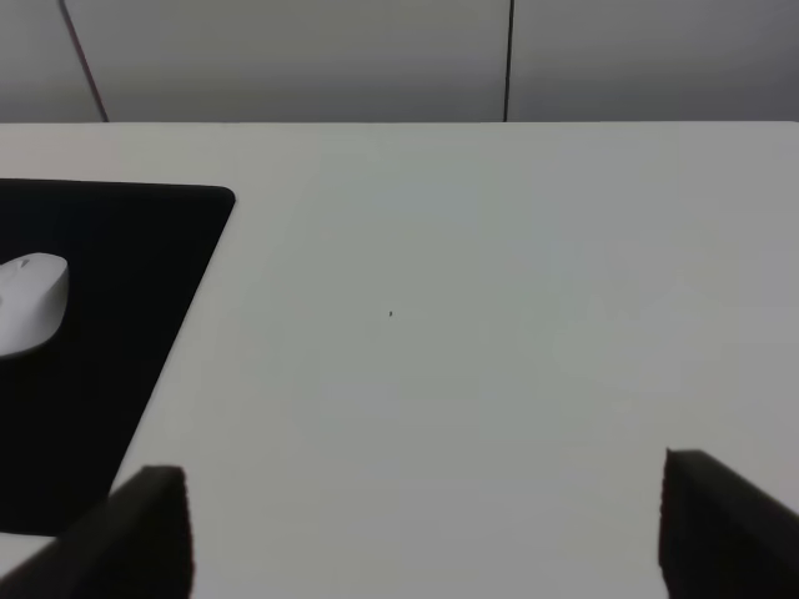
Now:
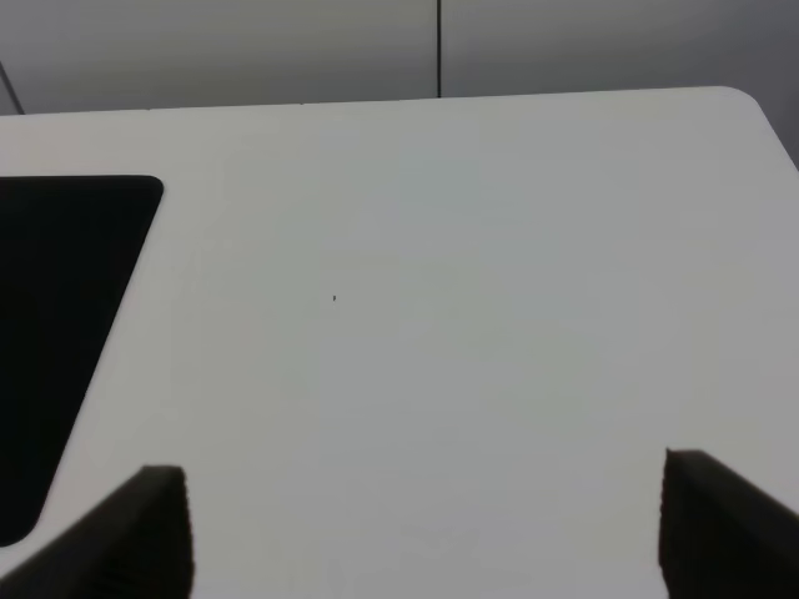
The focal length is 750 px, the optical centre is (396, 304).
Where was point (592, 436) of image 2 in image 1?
[635, 463]
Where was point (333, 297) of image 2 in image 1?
[389, 311]
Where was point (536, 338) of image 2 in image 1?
[585, 363]
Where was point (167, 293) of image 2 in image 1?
[233, 299]
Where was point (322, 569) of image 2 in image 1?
[363, 572]
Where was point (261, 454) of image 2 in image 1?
[312, 458]
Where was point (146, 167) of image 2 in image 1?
[221, 179]
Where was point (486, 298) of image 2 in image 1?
[537, 321]
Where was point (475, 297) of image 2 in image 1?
[526, 319]
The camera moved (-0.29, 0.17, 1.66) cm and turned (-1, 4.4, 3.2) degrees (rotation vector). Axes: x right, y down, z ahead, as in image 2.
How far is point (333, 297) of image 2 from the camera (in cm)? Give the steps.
In image 1: (389, 311)
Lens distortion: small
With the camera's turn undone = (389, 311) rotated by (1, -4.4, -3.2) degrees = (331, 300)
Disparity in y = 300 - 297 = 3 px, too small to triangulate
Depth by eye ≈ 49.6 cm
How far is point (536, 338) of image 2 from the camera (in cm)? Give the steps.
In image 1: (585, 363)
Lens distortion: small
With the camera's turn undone = (585, 363) rotated by (1, -4.4, -3.2) degrees = (527, 340)
Disparity in x = 527 - 536 = -9 px, too small to triangulate
Depth by eye ≈ 46.3 cm
